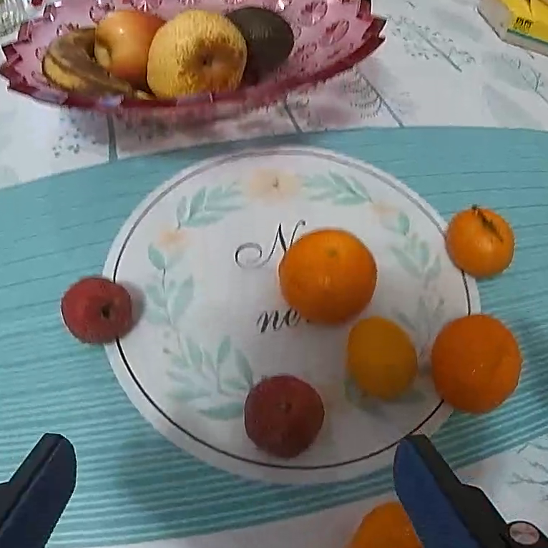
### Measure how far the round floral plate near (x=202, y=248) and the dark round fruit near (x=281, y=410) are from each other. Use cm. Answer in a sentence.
The segment joining the round floral plate near (x=202, y=248) and the dark round fruit near (x=281, y=410) has a length of 10.7 cm.

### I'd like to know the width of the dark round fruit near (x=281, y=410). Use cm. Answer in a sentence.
To fit around the dark round fruit near (x=281, y=410), the fingers should spread 3.2 cm.

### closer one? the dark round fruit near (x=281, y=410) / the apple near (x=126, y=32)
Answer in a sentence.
Between the dark round fruit near (x=281, y=410) and the apple near (x=126, y=32), the lens is nearest to the dark round fruit.

